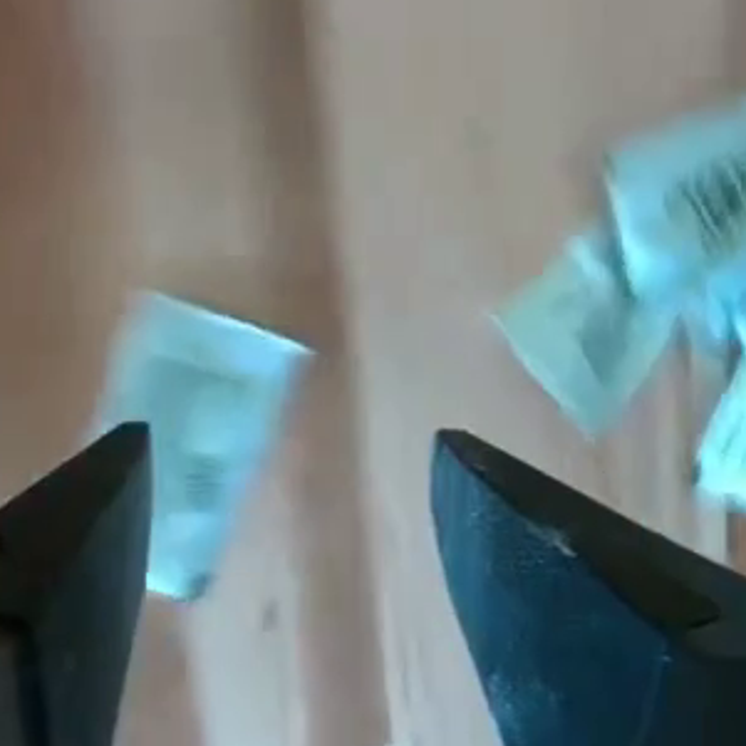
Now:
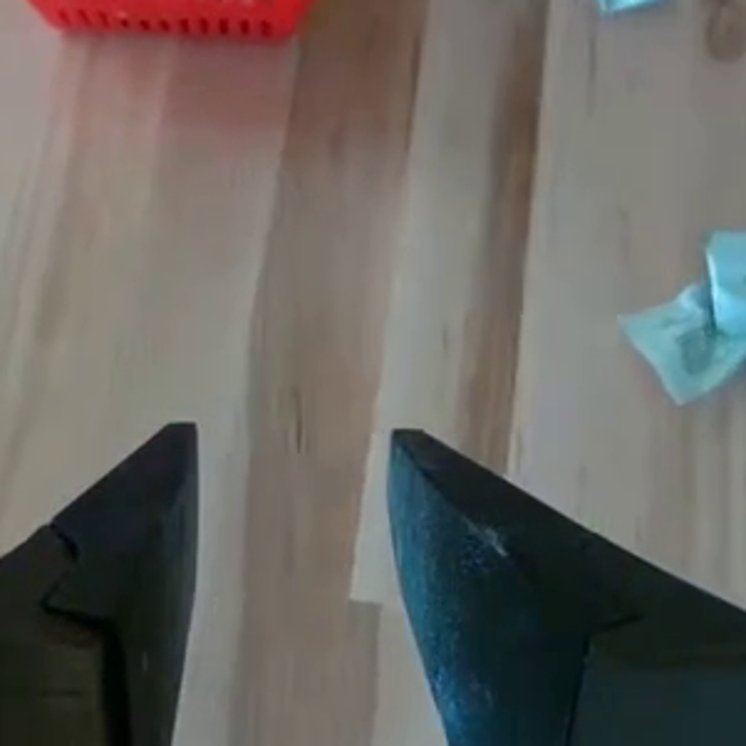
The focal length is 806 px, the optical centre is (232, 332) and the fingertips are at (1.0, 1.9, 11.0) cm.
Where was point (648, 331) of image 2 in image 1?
[535, 326]
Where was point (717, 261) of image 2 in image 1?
[625, 193]
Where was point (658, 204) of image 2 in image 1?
[525, 103]
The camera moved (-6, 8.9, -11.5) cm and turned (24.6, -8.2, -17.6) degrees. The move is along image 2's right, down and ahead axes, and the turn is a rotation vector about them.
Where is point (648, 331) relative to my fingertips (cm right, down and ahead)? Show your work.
In image 1: (535, 326)
Lens distortion: small
Corrected for the turn = (535, 326) rotated by (-24.6, 8.2, 17.6) degrees = (650, 840)
Disparity in y = 840 − 331 = 509 px
Pixels from centre = 840 − 332 = 508 px
Depth = (focal length × move down − pixels from centre × move ahead) ÷ disparity = (806 × 8.9 − 508 × (-11.5)) ÷ 509 = (7173.4 − (-5842)) ÷ 509 = 13015.4 ÷ 509 = 25.6 cm
Right of the camera = (x − centre x) × depth ÷ focal length = (648 − 232) × 25.6 ÷ 806 = 13.2 cm
Down from the camera = (y − centre y) × depth ÷ focal length = (331 − 332) × 25.6 ÷ 806 = 0.0 cm
Offset = (right, down, depth) − fingertips = (13.2, 0.0, 25.6) − (1.0, 1.9, 11.0) = (12.2, -1.9, 14.6) cm
If I closed now, would that point be between the fingertips? no
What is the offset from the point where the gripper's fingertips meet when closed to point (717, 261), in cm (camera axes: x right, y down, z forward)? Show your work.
In image 1: (625, 193)
Lens distortion: small
Corrected for the turn = (625, 193) rotated by (-24.6, 8.2, 17.6) degrees = (777, 711)
Disparity in y = 711 − 261 = 450 px
Pixels from centre = 711 − 332 = 379 px
Depth = (focal length × move down − pixels from centre × move ahead) ÷ disparity = (806 × 8.9 − 379 × (-11.5)) ÷ 450 = (7173.4 − (-4358.5)) ÷ 450 = 11531.9 ÷ 450 = 25.6 cm
Right of the camera ≈ 15.6 cm
Down from the camera ≈ -2.3 cm
Offset = (right, down, depth) − fingertips = (15.6, -2.3, 25.6) − (1.0, 1.9, 11.0) = (14.6, -4.2, 14.6) cm
If I closed now, would that point be between the fingertips? no
